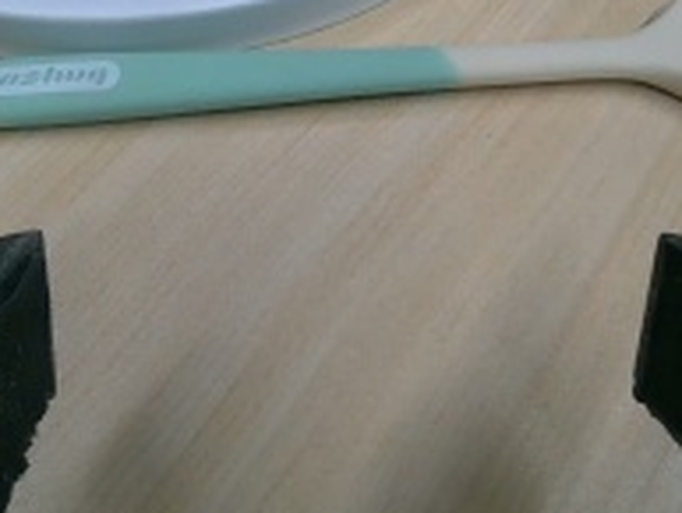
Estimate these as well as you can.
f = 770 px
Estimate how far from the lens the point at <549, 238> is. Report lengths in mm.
142 mm
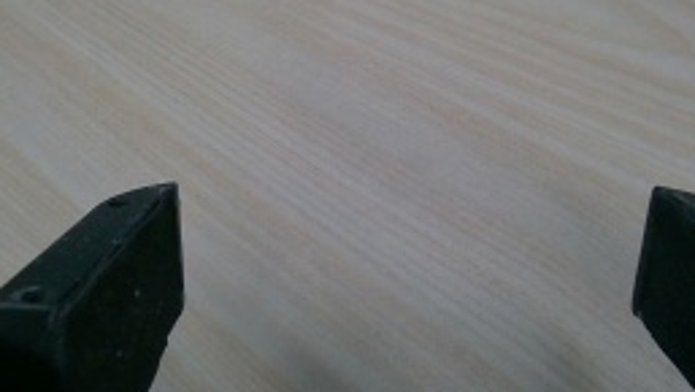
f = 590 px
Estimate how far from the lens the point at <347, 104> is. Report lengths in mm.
155 mm
